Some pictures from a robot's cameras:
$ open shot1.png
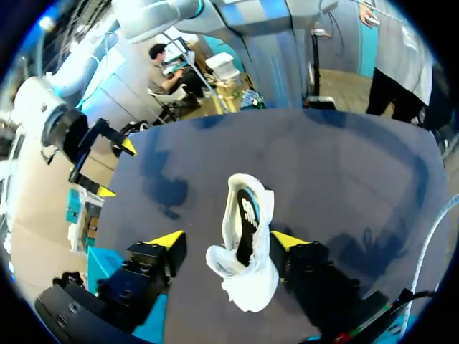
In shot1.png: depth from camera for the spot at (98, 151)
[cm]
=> About 151.3 centimetres.
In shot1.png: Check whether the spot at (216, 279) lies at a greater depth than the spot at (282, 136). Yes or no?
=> No.
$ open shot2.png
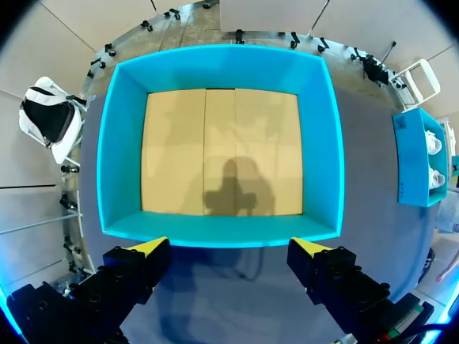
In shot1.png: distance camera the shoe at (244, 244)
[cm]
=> About 29.2 centimetres.
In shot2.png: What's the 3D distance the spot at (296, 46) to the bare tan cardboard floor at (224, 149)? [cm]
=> About 155.0 centimetres.
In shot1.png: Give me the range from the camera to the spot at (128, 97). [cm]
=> About 153.3 centimetres.
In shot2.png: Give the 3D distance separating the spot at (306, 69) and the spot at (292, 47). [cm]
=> About 140.1 centimetres.
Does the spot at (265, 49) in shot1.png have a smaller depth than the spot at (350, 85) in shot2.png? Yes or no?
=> Yes.
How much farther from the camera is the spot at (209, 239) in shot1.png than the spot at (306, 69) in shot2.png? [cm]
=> 11.8 centimetres.
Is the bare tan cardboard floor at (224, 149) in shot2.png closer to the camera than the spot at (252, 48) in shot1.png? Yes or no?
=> Yes.
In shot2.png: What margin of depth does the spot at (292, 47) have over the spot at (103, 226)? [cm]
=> About 95.4 centimetres.
